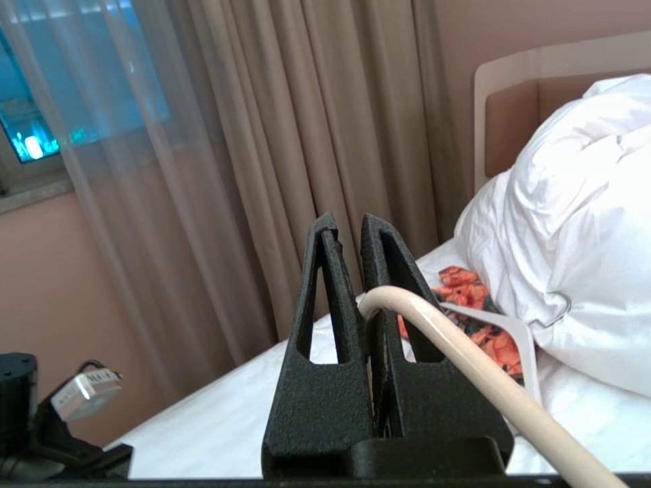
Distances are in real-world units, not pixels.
Estimate the distance that separates point (325, 173) and point (8, 236).
1.13 m.
Point (258, 61) vs point (271, 364), which is nearer the lens?
Point (271, 364).
How far from the camera would you say point (277, 179) is?
1.76 m.
